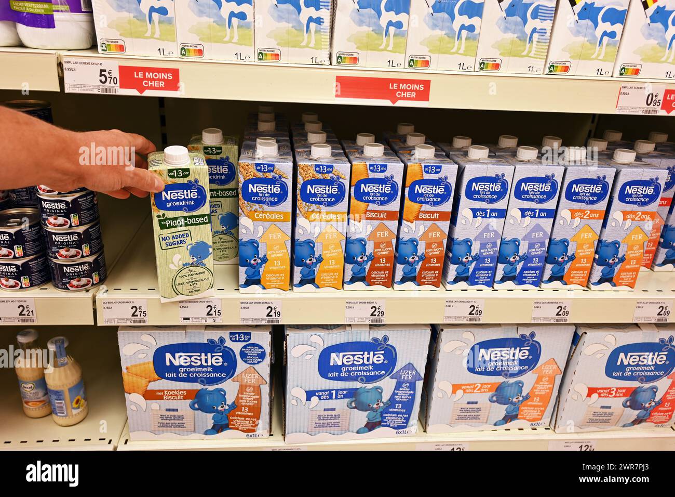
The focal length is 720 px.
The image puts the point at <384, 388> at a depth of 43.8 inches.
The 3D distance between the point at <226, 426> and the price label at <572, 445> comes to 22.1 inches.
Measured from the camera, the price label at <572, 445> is 46.0 inches away.
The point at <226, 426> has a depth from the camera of 43.6 inches.
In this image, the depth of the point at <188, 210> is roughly 37.7 inches.
